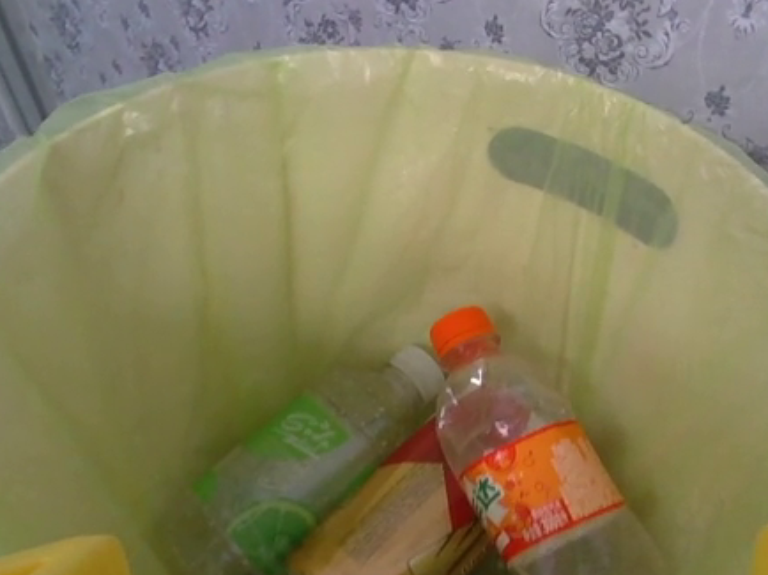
**Question:** Pick right or left: where is the green-labelled bottle at pixel (298, 469) relative to the yellow-labelled bottle at pixel (544, 489) in the photo?
A: right B: left
**Answer:** B

**Question:** Does a forward translation of 0.3 meters carry the gripper's fingertips past the point level with the yellow-labelled bottle at pixel (544, 489)?
A: No B: Yes
**Answer:** B

**Question:** If the gripper moves 0.3 meters straight forward, do its fingertips overshoot the position level with the green-labelled bottle at pixel (298, 469)?
A: No B: Yes
**Answer:** B

